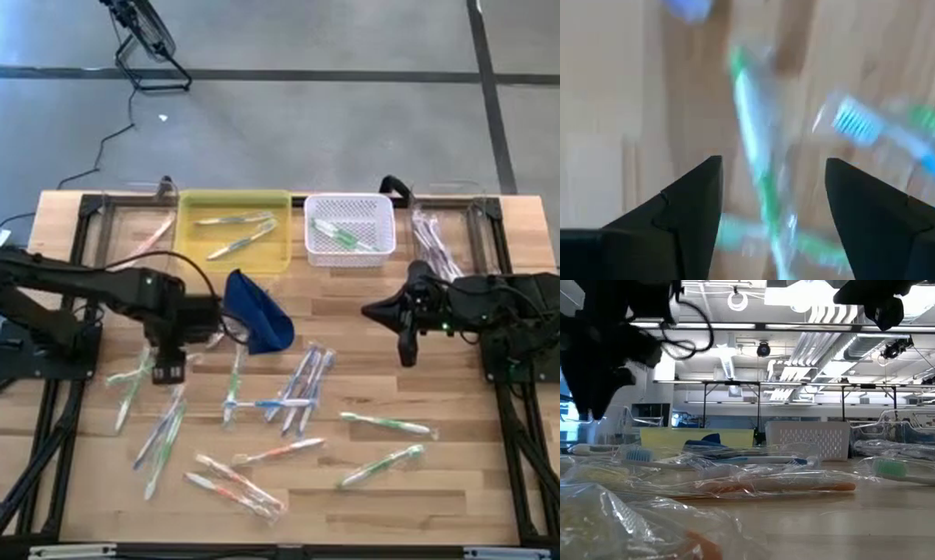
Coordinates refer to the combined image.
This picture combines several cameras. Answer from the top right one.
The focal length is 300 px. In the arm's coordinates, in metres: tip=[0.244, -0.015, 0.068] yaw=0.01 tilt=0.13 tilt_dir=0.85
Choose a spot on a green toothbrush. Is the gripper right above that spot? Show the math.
Green toothbrush: pixel (761, 177)
Spot straight below the gripper: (757, 129)
Offset right in the picture ≈ 0.003 m
Offset up in the picture ≈ -0.032 m
Picture right, in the arm's axes = (cos(yaw), sin(yaw)) = (cos(0.01), sin(0.01)) = (1.000, 0.010)
Picture up, in the arm's axes = (-sin(yaw), cos(yaw)) = (-0.010, 1.000)
Move = offset right * picture right + offset up * picture up = 0.003 * (1.000, 0.010) + (-0.032) * (-0.010, 1.000) = (0.003, -0.032) m
New position = tip + move = (0.244, -0.015) + (0.003, -0.032) = (0.247, -0.047) m
Distance to move = sqrt(0.003^2 + (-0.032)^2) = 0.032 m
Lined up (within 0.02 m)? 0.032 >= 0.02, so no
